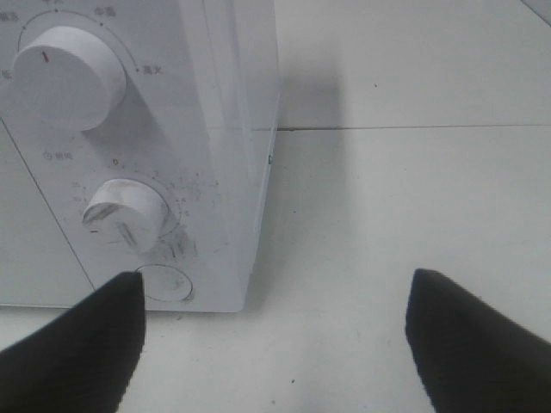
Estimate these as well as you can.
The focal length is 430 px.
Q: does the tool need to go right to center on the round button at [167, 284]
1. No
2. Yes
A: 1. No
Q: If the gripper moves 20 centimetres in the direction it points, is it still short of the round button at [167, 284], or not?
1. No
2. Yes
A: 1. No
